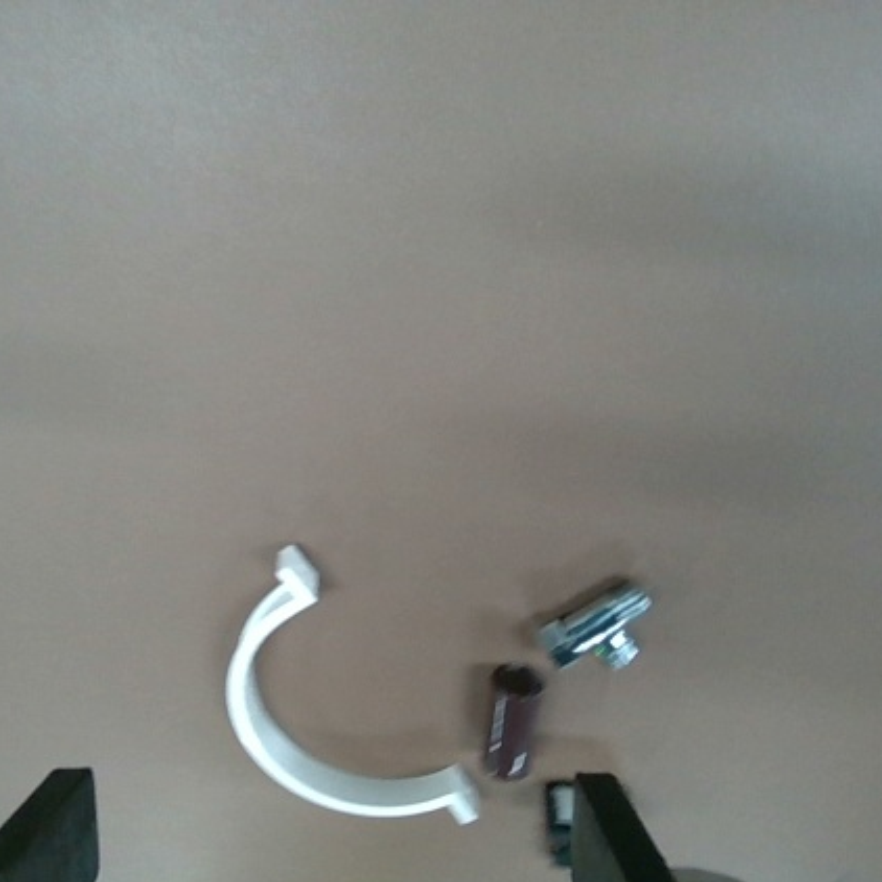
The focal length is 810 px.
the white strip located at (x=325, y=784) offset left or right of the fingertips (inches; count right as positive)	-1.0
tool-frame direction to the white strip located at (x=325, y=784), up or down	down
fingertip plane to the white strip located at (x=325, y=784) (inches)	12.3
